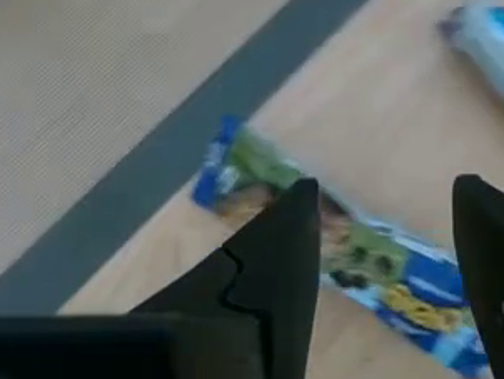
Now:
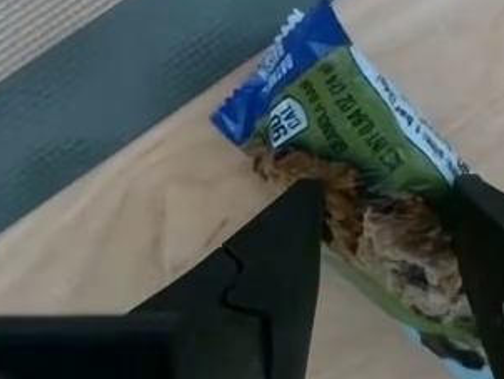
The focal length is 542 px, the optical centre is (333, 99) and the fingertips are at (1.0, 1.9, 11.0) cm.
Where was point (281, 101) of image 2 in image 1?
[224, 169]
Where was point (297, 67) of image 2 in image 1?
[227, 148]
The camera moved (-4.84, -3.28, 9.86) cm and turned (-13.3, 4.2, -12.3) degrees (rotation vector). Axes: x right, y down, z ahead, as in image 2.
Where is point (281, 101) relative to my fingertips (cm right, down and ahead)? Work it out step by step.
In image 1: (224, 169)
Lens distortion: small
With the camera's turn undone = (224, 169) rotated by (13.3, -4.2, 12.3) degrees = (183, 14)
Shift in x = 183 - 281 = -98 px
Pixels from centre = 183 - 333 = -150 px
Depth = (focal length * move right - pixels from centre * move ahead) / shift = (542 * (-4.84) - (-150) * 9.86) / (-98) = (-2623.28 - (-1479)) / (-98) = -1144.28 / (-98) = 11.7 cm
Right of the camera = (x - centre x) * depth / focal length = (281 - 333) * 11.7 / 542 = -1.1 cm
Down from the camera = (y - centre y) * depth / focal length = (101 - 99) * 11.7 / 542 = 0.0 cm
From the fingertips = (right, down, depth) - fingertips = (-1.1, 0.0, 11.7) - (1.0, 1.9, 11.0) = (-2.1, -1.9, 0.7) cm
Between the fingers? maybe
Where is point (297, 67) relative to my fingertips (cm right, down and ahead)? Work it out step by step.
In image 1: (227, 148)
Lens distortion: small
With the camera's turn undone = (227, 148) rotated by (13.3, -4.2, 12.3) degrees = (189, -7)
Shift in x = 189 - 297 = -108 px
Pixels from centre = 189 - 333 = -144 px
Depth = (focal length * move right - pixels from centre * move ahead) / shift = (542 * (-4.84) - (-144) * 9.86) / (-108) = (-2623.28 - (-1419.84)) / (-108) = -1203.44 / (-108) = 11.1 cm
Right of the camera = (x - centre x) * depth / focal length = (297 - 333) * 11.1 / 542 = -0.7 cm
Down from the camera = (y - centre y) * depth / focal length = (67 - 99) * 11.1 / 542 = -0.7 cm
From the fingertips = (right, down, depth) - fingertips = (-0.7, -0.7, 11.1) - (1.0, 1.9, 11.0) = (-1.7, -2.6, 0.1) cm
Between the fingers? no
